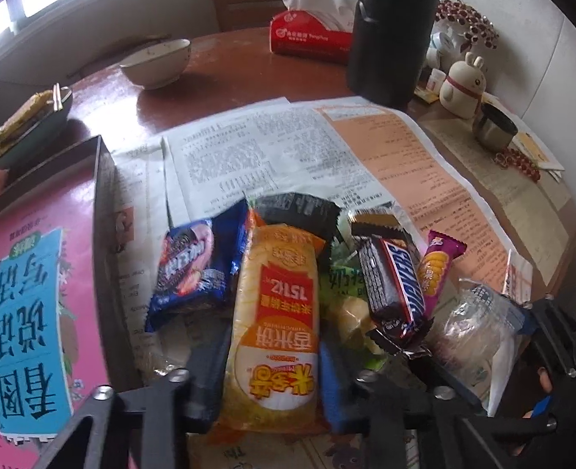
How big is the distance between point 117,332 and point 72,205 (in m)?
0.138

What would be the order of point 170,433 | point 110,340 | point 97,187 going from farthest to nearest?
point 97,187 > point 110,340 > point 170,433

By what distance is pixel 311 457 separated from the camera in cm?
10.4

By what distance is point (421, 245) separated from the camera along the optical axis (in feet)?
0.603

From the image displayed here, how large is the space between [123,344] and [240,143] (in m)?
0.193

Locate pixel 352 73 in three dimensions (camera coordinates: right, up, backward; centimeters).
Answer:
(8.9, 22.0, -30.0)

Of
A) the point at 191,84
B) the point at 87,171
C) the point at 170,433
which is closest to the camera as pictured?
the point at 170,433

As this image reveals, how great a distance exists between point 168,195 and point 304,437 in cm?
19.8

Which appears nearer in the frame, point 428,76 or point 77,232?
point 77,232

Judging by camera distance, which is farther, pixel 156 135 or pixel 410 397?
pixel 156 135

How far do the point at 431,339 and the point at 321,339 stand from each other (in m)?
0.076

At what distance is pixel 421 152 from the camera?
25.1 centimetres

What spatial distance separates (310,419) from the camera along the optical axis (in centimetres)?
8.0

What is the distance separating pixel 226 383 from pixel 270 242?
0.201 ft

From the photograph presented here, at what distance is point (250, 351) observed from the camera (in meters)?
0.085

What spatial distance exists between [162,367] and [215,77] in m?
0.380

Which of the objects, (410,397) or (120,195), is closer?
(410,397)

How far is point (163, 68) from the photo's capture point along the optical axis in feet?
0.933

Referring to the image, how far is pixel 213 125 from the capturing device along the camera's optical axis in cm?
24.8

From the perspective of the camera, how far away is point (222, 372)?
0.078 meters

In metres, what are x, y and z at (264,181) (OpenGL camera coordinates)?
(-0.018, 0.043, -0.207)

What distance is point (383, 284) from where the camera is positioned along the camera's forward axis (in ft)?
0.391

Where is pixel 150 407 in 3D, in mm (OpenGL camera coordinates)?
(-39, -48, -54)
